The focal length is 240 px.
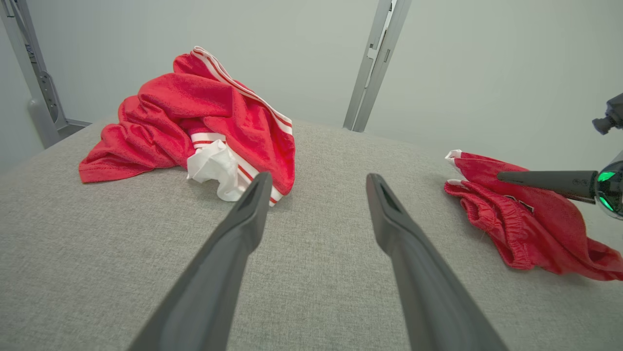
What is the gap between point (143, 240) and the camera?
0.197 meters

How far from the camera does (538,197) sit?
0.244 meters

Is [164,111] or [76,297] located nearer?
[76,297]

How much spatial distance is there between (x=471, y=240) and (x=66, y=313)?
0.367 metres

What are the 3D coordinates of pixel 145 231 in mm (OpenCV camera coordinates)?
(-144, 56, 203)

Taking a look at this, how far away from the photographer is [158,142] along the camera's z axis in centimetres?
25.0

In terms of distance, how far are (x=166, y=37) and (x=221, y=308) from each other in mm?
839

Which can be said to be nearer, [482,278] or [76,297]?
[76,297]

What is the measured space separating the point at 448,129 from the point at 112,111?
1149 mm

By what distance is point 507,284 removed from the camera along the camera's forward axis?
0.229 metres

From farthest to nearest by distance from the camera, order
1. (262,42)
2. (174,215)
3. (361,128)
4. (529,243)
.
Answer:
(361,128)
(262,42)
(529,243)
(174,215)

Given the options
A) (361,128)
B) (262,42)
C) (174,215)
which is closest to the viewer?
(174,215)

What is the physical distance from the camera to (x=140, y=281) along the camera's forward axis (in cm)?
17.2

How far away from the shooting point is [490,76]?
69.1 centimetres

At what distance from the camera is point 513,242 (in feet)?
0.795

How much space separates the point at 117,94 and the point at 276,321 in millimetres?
930

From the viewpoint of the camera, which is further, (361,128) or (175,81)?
(361,128)

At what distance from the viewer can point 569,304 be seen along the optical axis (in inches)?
8.81

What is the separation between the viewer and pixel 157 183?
24.9 centimetres

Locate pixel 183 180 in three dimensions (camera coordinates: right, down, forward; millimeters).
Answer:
(-140, 14, 259)

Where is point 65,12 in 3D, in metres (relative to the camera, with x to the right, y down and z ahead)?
(-0.711, -0.450, 0.638)

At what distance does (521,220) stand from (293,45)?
0.654 m

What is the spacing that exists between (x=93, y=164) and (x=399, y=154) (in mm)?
423
